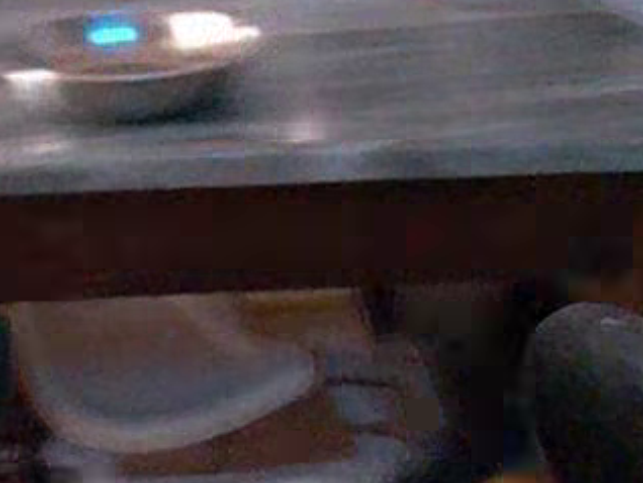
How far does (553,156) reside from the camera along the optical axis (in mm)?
398

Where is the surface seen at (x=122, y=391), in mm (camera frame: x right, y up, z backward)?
(-204, -153, -829)

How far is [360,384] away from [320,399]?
54 mm

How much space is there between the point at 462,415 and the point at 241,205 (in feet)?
2.16

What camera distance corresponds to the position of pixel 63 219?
0.38 meters

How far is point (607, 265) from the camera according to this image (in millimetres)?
474

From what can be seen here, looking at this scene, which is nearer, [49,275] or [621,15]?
[49,275]

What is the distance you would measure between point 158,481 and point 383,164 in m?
0.50

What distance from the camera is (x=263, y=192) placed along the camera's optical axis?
389 millimetres

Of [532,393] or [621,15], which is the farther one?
[621,15]

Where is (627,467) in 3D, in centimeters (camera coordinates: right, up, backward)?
(2.8, -2.1, -7.9)

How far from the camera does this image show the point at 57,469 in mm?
792

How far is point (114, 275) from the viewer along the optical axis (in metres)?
0.41

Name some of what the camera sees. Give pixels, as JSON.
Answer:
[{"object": "bowl", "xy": [132, 59]}]

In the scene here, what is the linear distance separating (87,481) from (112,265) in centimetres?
43.5

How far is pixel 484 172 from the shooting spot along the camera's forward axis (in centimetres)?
39.6

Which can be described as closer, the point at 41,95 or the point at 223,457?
the point at 41,95

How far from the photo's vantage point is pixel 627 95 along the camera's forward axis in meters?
0.45
